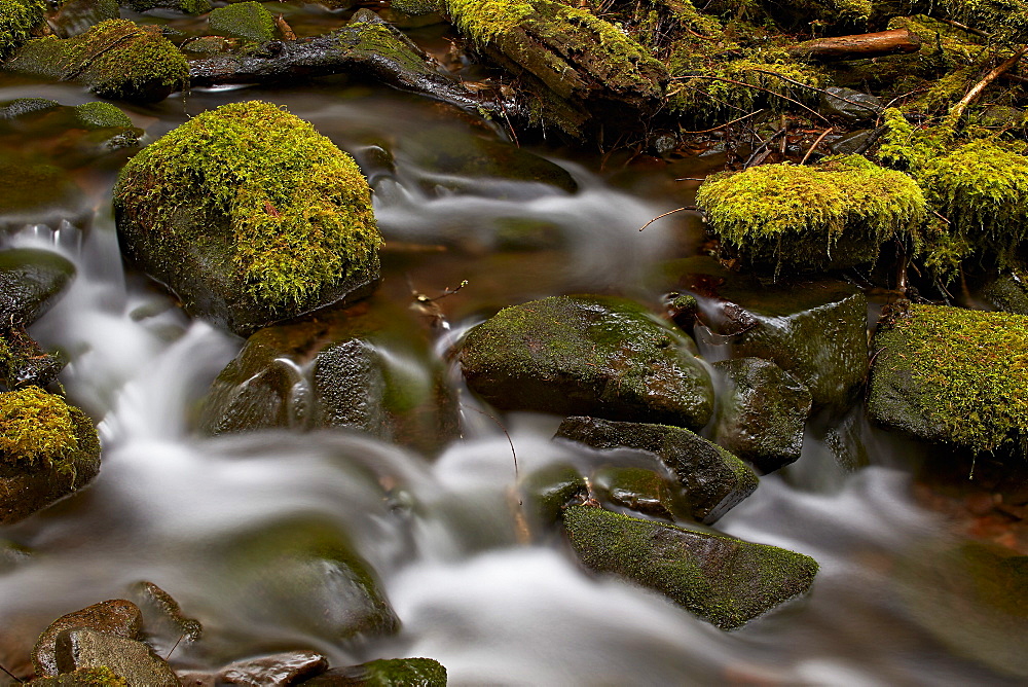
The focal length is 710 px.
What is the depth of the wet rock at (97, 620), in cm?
244.9
